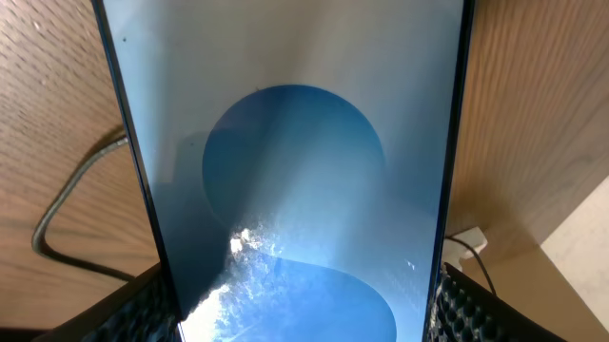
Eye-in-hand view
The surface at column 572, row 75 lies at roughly 22.9 centimetres from the camera.
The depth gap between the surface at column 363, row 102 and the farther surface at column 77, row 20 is 5.1 centimetres.
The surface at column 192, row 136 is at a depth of 6.6 centimetres.
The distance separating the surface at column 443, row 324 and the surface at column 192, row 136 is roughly 8.6 centimetres.
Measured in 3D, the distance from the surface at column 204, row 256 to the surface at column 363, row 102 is 5.3 centimetres.
